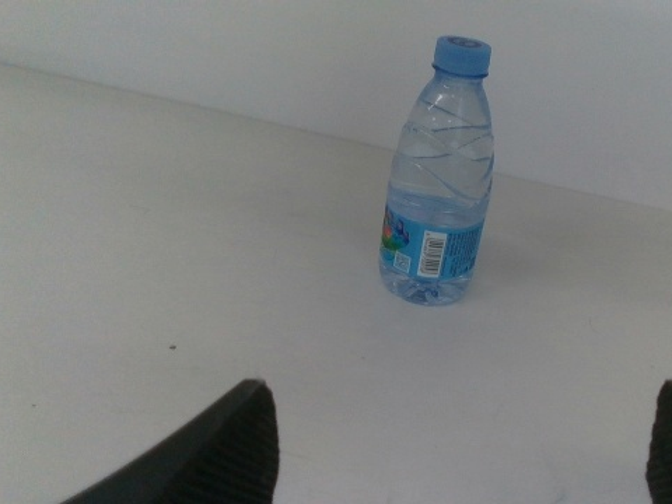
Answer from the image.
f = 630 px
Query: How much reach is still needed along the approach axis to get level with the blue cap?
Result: 267mm.
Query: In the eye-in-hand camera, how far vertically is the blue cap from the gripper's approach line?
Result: Up 56mm.
